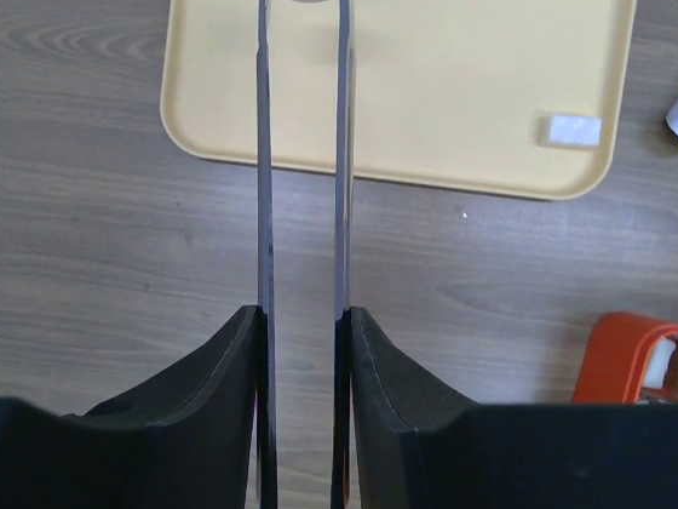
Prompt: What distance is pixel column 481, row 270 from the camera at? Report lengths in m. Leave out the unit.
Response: 0.338

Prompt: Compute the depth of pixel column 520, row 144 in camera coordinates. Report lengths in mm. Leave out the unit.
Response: 331

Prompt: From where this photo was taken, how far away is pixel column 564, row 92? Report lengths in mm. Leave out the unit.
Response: 329

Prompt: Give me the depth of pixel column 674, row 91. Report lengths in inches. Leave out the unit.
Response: 13.0

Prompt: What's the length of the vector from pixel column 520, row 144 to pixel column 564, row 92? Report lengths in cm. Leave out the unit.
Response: 4.7

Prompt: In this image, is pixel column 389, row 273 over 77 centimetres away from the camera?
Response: no

